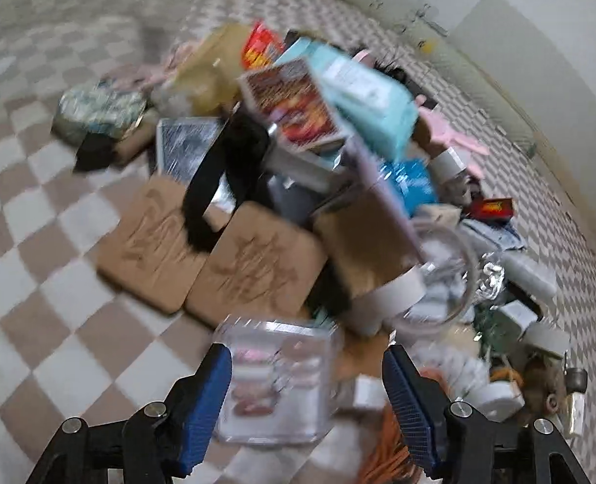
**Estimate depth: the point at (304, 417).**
Somewhere near 14.9 centimetres.

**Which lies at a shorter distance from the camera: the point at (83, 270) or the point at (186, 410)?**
The point at (186, 410) is the nearer one.

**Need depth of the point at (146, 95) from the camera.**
Looks like 19.4 centimetres.

